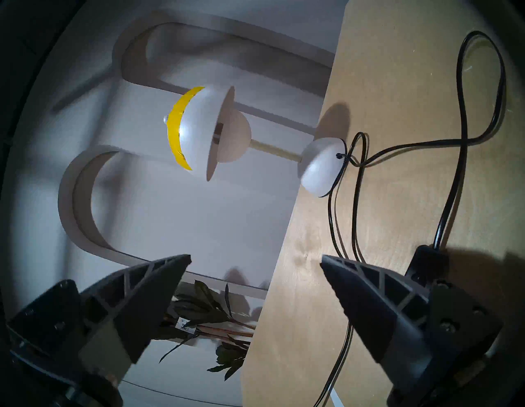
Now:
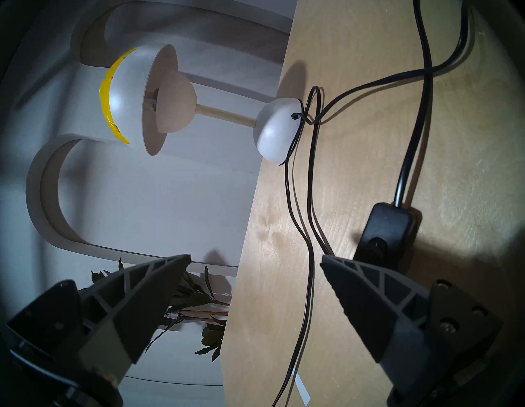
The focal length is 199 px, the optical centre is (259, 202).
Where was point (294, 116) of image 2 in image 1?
[338, 155]
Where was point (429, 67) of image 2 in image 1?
[465, 138]
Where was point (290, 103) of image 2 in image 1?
[334, 143]
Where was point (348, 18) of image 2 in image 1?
[393, 73]
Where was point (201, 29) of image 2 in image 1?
[238, 56]
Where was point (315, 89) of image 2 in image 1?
[360, 134]
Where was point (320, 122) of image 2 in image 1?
[365, 166]
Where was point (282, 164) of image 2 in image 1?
[324, 197]
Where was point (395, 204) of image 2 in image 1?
[434, 246]
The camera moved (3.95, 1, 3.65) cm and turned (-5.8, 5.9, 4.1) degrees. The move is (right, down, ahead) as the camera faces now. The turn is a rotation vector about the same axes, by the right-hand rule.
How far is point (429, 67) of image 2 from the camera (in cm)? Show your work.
Match in image 1: (465, 138)
Lens distortion: too large to triangulate
Estimated depth ≈ 10.1 cm
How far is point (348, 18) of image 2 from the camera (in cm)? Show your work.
Match in image 1: (393, 73)
Lens distortion: too large to triangulate
Estimated depth ≈ 20.7 cm
